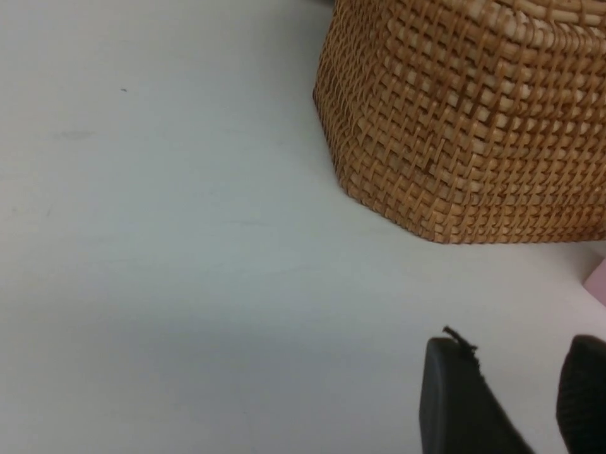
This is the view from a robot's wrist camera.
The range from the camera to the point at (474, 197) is 11.0 inches.
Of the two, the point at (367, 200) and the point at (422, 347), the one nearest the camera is the point at (422, 347).
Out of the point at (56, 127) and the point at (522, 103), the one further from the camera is the point at (56, 127).
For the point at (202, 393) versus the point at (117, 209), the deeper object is the point at (117, 209).
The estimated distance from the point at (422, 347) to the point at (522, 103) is 4.4 inches.
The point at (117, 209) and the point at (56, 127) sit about 2.7 inches from each other.
